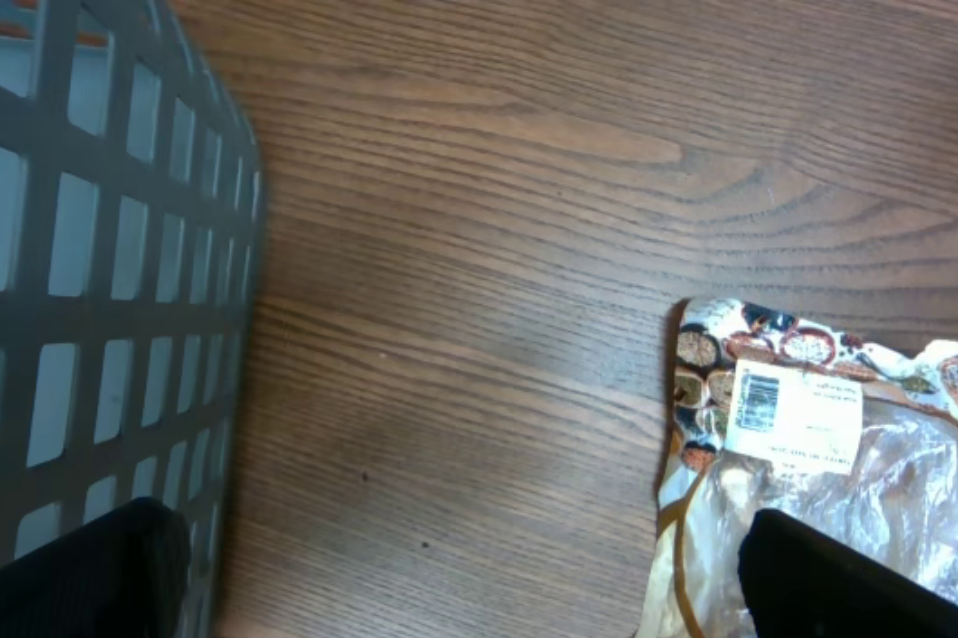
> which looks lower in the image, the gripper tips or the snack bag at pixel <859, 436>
the gripper tips
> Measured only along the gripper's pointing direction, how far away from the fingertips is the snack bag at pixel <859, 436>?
~12.7 cm
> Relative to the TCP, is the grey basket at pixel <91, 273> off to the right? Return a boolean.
false
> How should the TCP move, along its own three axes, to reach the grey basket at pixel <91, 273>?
8.9 cm left, then 2.1 cm up, then 6.3 cm forward
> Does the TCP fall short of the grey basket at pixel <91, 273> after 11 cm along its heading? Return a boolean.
false
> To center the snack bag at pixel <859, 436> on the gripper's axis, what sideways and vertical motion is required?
16.7 cm right, then 7.4 cm down
